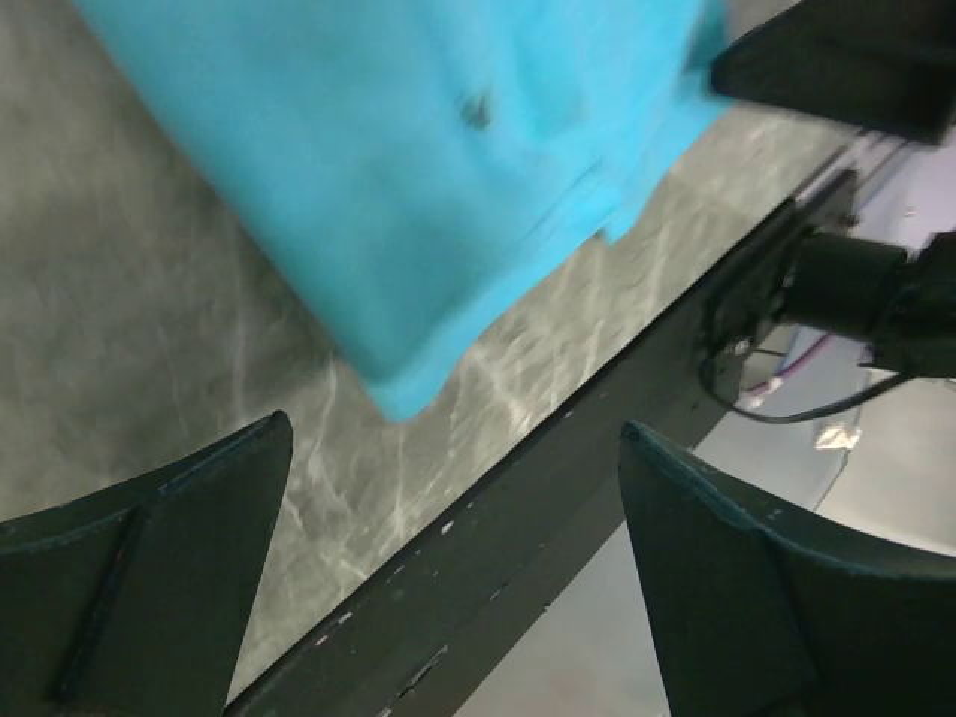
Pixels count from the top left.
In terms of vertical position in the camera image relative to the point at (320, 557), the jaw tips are further up.
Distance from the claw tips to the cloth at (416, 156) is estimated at 8 cm.
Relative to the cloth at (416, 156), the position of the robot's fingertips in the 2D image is lower.
